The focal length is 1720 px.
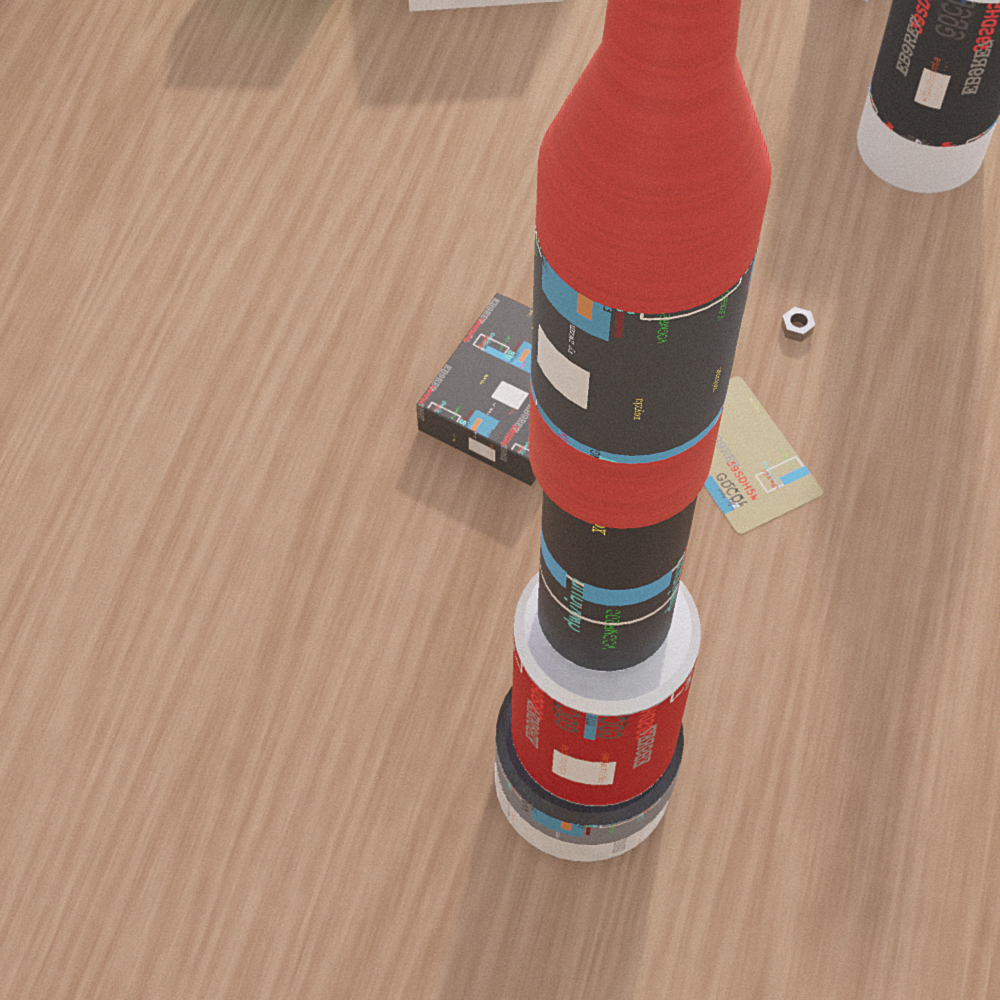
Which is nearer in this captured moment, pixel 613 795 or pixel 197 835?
pixel 613 795

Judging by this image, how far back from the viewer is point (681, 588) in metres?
0.688

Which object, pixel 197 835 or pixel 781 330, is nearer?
pixel 197 835

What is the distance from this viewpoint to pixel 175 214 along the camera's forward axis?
3.314 ft

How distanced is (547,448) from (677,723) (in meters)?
0.224

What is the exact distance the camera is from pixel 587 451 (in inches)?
20.17

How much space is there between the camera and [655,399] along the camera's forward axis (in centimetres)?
48.3

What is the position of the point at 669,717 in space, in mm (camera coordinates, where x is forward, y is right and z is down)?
(693, 68, 87)

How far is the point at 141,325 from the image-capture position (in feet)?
3.183

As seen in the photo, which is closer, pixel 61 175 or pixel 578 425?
pixel 578 425

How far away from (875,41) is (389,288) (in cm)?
35.5

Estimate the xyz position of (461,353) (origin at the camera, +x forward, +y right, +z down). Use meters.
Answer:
(0.929, -0.021, -0.079)

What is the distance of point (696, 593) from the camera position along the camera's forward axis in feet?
2.910

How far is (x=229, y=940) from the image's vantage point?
2.615 ft

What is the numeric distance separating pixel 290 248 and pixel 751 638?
0.352m

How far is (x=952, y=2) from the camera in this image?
896 millimetres

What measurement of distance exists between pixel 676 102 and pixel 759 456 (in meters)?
0.542
